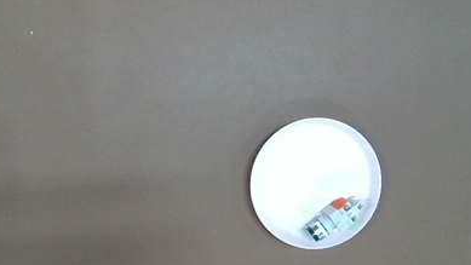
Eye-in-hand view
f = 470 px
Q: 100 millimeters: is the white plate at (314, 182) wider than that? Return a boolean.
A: true
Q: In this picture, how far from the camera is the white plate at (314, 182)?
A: 0.661 meters
